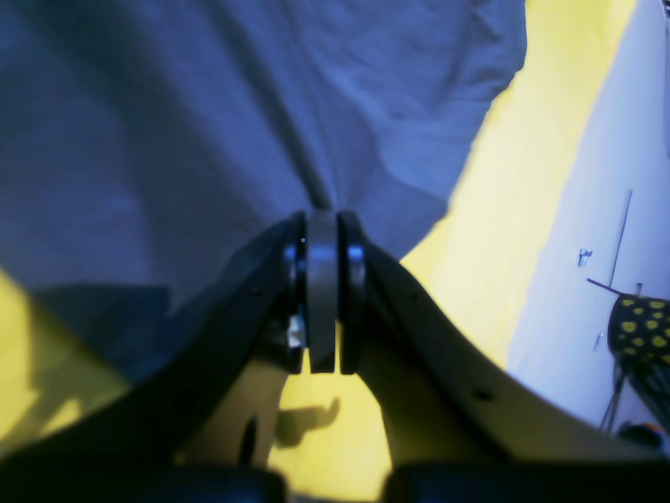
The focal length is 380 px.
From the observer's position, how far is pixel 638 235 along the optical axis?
1.793 feet

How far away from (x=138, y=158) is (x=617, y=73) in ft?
1.640

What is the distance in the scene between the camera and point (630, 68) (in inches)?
17.54

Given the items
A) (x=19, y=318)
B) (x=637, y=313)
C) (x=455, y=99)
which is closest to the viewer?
(x=19, y=318)

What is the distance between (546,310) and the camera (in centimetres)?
38.1

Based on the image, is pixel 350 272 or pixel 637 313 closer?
pixel 350 272

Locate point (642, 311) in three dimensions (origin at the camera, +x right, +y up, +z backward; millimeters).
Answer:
(383, -74, -479)

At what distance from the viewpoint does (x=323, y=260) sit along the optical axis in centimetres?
9.5

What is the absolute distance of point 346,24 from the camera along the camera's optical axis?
0.177m

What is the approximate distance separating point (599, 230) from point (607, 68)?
0.567 feet

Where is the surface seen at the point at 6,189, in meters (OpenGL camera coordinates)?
(-0.099, 0.019, -0.113)

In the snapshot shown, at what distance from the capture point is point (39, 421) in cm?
13.3

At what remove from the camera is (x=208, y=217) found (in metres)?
0.150

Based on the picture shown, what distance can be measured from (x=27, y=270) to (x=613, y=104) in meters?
0.536

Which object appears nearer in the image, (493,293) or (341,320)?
(341,320)

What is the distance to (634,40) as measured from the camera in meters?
0.442

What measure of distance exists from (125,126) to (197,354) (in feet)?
0.327

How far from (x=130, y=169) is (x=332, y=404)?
0.159 metres

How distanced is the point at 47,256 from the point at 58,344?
3.5 cm

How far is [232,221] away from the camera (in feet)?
0.506

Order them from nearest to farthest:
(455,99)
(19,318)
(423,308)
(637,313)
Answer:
(423,308) < (19,318) < (455,99) < (637,313)

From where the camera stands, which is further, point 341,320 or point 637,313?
point 637,313

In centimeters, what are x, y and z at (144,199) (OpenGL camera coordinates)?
(-6.9, 1.9, -13.8)
